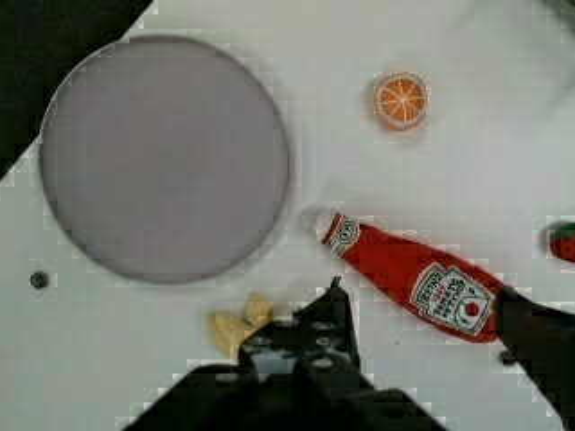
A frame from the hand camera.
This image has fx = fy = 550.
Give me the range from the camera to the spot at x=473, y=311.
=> 501 millimetres
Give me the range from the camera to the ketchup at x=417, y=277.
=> 514 millimetres
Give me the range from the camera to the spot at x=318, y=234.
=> 549 millimetres
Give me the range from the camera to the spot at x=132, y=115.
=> 522 millimetres
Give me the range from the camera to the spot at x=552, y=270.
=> 539 millimetres
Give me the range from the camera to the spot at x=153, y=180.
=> 530 millimetres
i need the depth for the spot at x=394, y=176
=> 550 millimetres
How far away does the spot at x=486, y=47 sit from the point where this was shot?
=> 544 millimetres
